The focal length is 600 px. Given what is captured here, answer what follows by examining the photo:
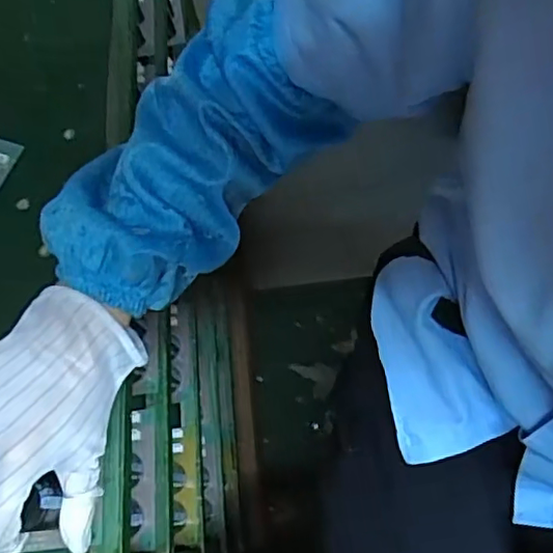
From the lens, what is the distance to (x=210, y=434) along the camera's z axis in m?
0.771

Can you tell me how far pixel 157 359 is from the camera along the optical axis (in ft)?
1.809

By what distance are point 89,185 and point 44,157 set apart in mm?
197

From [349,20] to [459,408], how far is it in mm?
299

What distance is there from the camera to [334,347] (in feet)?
3.747

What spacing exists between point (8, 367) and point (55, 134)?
280mm

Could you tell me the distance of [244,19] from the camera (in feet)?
1.153

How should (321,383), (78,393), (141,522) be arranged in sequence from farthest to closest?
(321,383)
(141,522)
(78,393)

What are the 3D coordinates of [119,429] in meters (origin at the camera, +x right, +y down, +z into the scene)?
(-0.104, 0.101, 0.409)

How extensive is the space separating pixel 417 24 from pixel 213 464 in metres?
0.620

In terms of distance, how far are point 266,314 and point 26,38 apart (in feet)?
2.299

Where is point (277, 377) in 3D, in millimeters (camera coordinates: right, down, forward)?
(2, 183, 1121)

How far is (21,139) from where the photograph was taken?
54.7 cm

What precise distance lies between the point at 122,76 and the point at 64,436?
1.139 feet

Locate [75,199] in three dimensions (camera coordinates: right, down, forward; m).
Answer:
(-0.119, -0.046, 0.359)

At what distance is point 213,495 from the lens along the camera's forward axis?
2.421ft

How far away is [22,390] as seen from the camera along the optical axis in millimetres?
345

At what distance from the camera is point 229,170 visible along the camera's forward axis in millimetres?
362

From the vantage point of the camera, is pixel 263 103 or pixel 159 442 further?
pixel 159 442

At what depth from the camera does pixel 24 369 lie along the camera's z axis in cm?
35.1

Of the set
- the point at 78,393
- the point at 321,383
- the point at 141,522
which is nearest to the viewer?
the point at 78,393

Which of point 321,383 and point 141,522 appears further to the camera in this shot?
point 321,383

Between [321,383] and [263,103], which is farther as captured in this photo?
[321,383]
